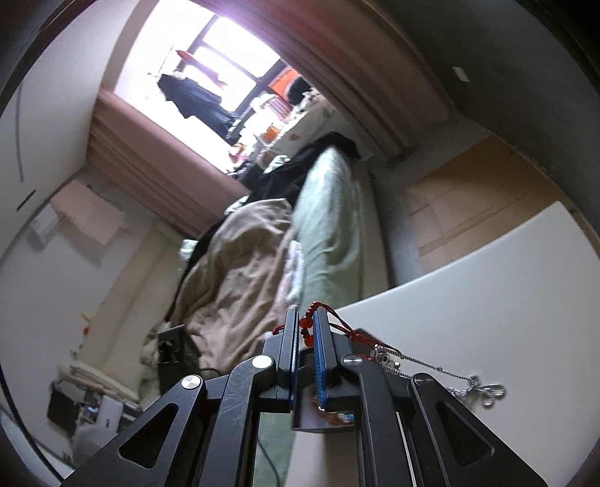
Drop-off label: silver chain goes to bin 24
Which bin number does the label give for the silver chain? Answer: The label says the silver chain goes to bin 24.
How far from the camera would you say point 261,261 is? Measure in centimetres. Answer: Point 261,261 has a depth from the camera of 62.0 cm.
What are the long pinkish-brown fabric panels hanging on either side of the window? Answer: Curtains
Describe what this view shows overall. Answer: The view is tilted and shows a bedroom with a rumpled bed, pinkish-brown curtains and a bright window with clothes hanging by it. In front, a dark two-fingered gripper is over the edge of a smooth white surface, next to a red cord and a silver-coloured chain.
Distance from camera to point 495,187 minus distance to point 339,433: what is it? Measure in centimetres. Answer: From the viewpoint, point 495,187 is farther than point 339,433 by approximately 43.4 cm.
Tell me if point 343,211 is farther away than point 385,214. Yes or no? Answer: No
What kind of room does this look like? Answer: A bedroom
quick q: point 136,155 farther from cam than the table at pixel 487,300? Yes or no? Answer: Yes
